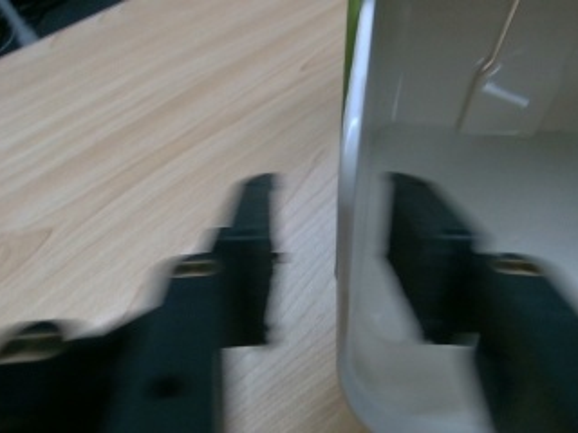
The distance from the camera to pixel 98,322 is 168mm.
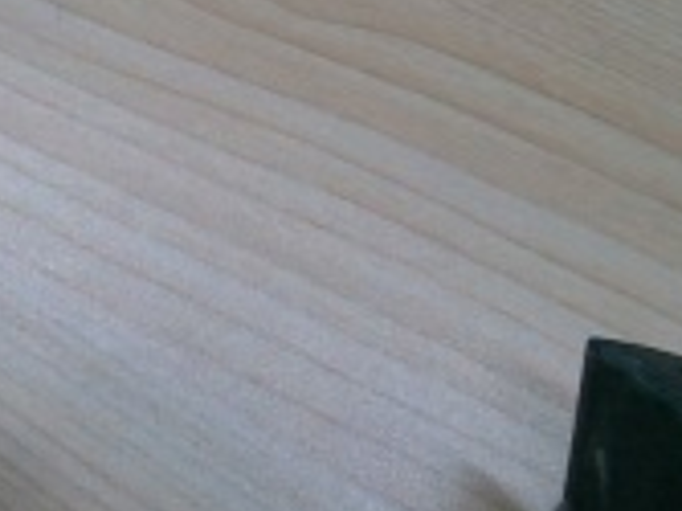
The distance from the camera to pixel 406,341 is 161mm.
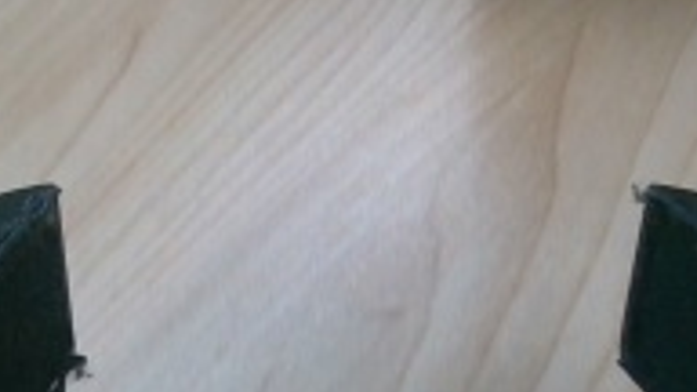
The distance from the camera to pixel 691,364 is 92mm.
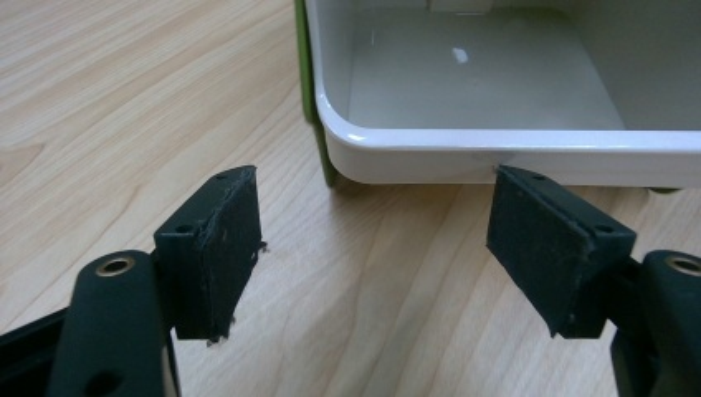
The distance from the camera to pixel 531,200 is 83mm.
